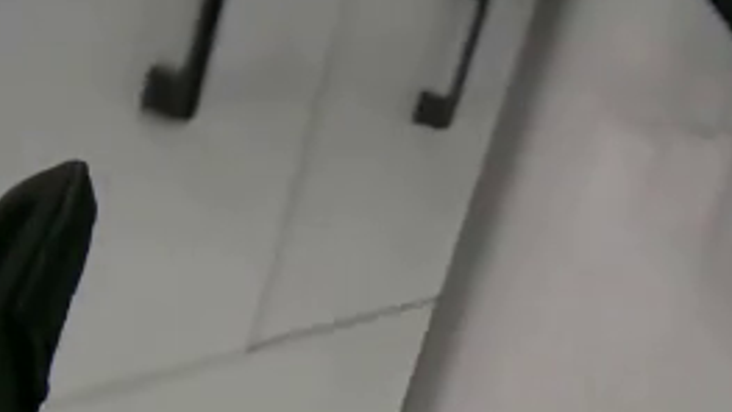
Measured from the camera, the farther of pixel [468, 352] and pixel [352, 4] is pixel [468, 352].
Along the camera's viewing axis, pixel [549, 137] is 67 cm out.
Pixel [112, 204] sits 36 cm from the camera.
From the viewpoint of this photo, pixel [661, 143] is 64 cm away.
From the lens, pixel [641, 143] is about 64 cm away.
The scene depth at pixel [471, 405] is 70 cm.
Between pixel [352, 4] and pixel [471, 405], the distance is 37 cm.
The distance separating pixel [549, 137] and pixel [112, 204] is roughly 39 cm.
